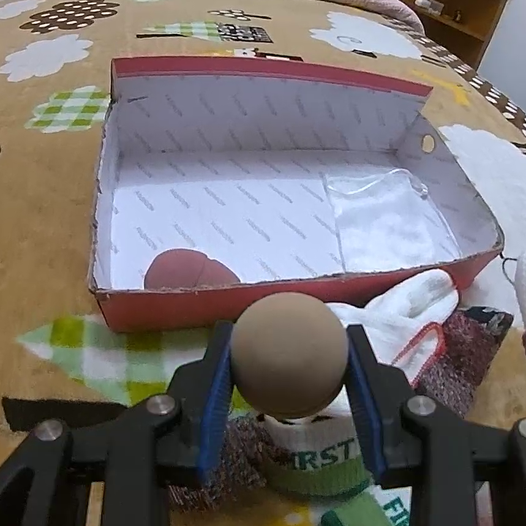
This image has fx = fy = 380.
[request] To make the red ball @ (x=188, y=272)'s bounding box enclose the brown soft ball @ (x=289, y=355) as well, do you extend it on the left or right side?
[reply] right
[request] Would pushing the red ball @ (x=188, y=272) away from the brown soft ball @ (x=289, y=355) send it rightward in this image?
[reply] no
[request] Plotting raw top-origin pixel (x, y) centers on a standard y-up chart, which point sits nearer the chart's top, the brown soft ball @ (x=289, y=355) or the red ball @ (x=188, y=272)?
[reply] the brown soft ball
